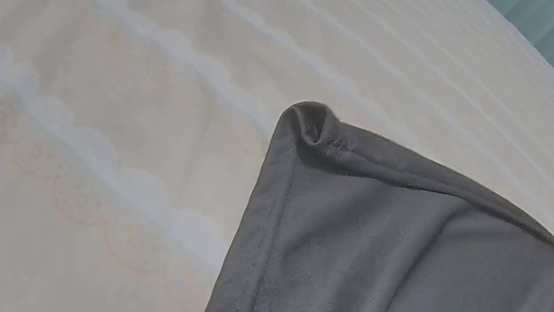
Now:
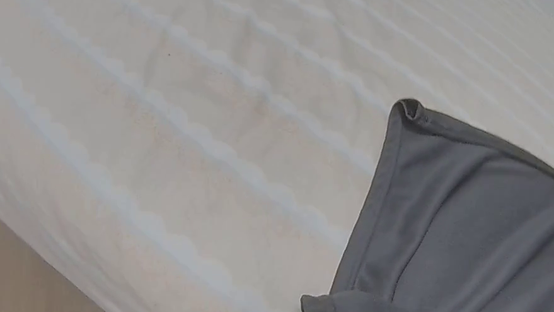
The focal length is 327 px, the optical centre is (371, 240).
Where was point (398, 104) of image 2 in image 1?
[290, 114]
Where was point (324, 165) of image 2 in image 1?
[100, 257]
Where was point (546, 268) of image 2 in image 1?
out of view
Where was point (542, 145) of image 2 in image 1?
[517, 186]
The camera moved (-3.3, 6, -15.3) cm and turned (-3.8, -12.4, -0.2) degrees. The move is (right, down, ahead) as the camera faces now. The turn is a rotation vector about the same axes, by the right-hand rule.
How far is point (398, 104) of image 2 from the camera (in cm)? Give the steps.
Same point in image 1: (290, 114)
Lens distortion: too large to triangulate
Depth by eye: about 32.0 cm
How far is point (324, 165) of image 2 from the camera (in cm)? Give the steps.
Same point in image 1: (100, 257)
Lens distortion: too large to triangulate
Depth by eye: about 26.7 cm
